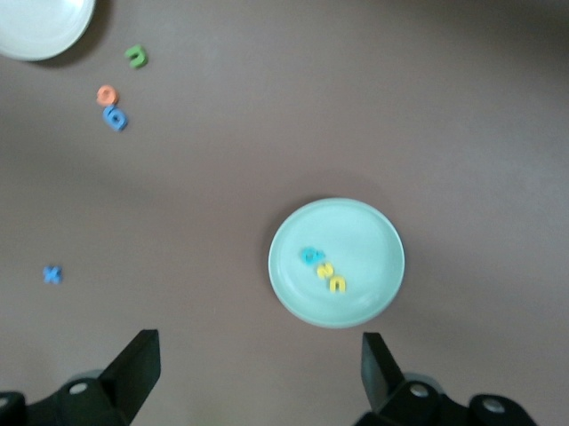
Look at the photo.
Report the depth value at the spot at (190,224). Answer in a sentence. By my estimate, the spot at (190,224) is 532 mm from the camera.
Report the depth value at the spot at (222,74). Answer in a sentence. By my estimate, the spot at (222,74) is 480 mm from the camera.
Report the depth value at the spot at (361,251). Answer in a sentence. By my estimate, the spot at (361,251) is 518 mm from the camera.
Report the depth value at the spot at (300,282). Answer in a sentence. By my estimate, the spot at (300,282) is 534 mm from the camera.
Report the depth value at the spot at (73,104). Answer in a sentence. By my estimate, the spot at (73,104) is 501 mm from the camera.
Report the depth value at the spot at (406,398). Answer in a sentence. By my estimate, the spot at (406,398) is 101 mm from the camera.
Can you tell how far the spot at (5,175) is from the camera? Answer in a sentence. The distance between the camera and the spot at (5,175) comes out to 532 mm.
